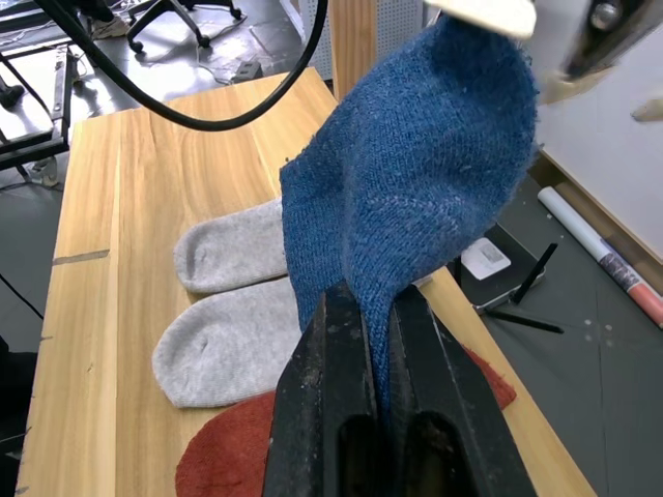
Of the two, the blue sock at (414, 198) and the spot at pixel (459, 296), the one nearest the camera is the blue sock at (414, 198).
Of the two, the spot at pixel (387, 197) and the spot at pixel (268, 181), the one nearest the camera is the spot at pixel (387, 197).
Of the two, the spot at pixel (580, 221) and the spot at pixel (397, 153), the one nearest the camera is the spot at pixel (397, 153).
Of the two, the spot at pixel (637, 267) and the spot at pixel (67, 466), the one nearest the camera is the spot at pixel (67, 466).
